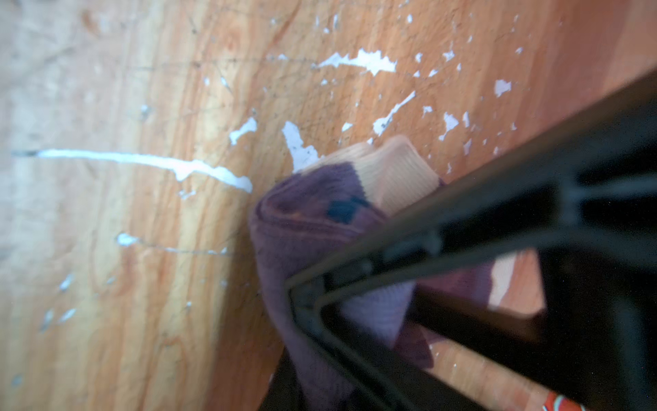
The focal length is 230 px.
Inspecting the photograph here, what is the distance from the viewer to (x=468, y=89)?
5.04 inches

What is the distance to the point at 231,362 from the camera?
90mm

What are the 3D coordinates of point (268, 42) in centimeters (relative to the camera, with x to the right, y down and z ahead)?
(-1.7, -4.6, 7.3)

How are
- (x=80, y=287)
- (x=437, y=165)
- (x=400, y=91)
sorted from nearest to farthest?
(x=80, y=287) < (x=400, y=91) < (x=437, y=165)

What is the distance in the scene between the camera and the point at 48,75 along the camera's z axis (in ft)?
0.172

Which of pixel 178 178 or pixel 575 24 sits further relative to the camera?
pixel 575 24

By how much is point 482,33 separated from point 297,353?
0.548 feet

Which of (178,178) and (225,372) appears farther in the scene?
(225,372)

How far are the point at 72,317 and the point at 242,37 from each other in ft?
0.291

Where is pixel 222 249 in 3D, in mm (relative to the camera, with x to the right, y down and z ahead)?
(-34, 16, 80)

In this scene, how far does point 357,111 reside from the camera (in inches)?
3.74

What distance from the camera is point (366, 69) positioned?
0.305 ft

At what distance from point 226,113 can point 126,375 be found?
8.4 cm

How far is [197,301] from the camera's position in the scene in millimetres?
79

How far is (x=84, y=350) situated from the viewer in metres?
0.066

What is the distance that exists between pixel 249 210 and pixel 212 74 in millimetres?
41

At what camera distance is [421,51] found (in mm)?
106
